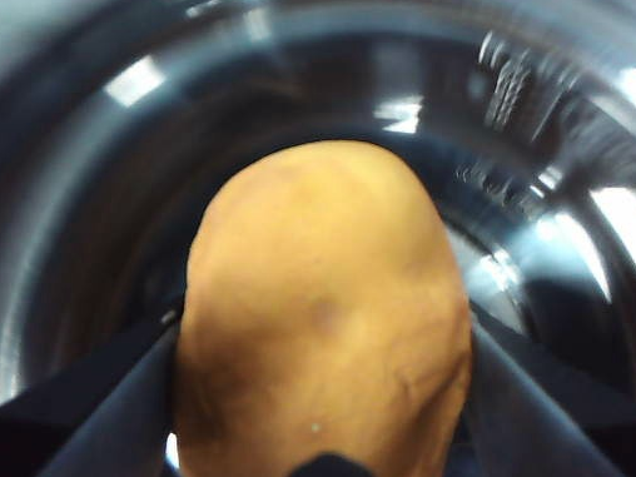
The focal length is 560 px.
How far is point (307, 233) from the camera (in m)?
0.095
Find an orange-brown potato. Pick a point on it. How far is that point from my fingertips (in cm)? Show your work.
Where the fingertips would meet: at (321, 310), depth ≈ 13.4 cm
Orange-brown potato: at (324, 343), depth ≈ 9.0 cm
Ahead = object depth - fingertip depth = 9.0 - 13.4 = -4.4 cm
Right of the fingertips ≈ 0.1 cm
Down from the fingertips ≈ -0.3 cm
Total distance = sqrt(ahead^2 + right^2 + down^2) = sqrt((-4.4)^2 + 0.1^2 + (-0.3)^2) = 4.4 cm
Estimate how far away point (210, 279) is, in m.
0.100
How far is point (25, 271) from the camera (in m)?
0.168
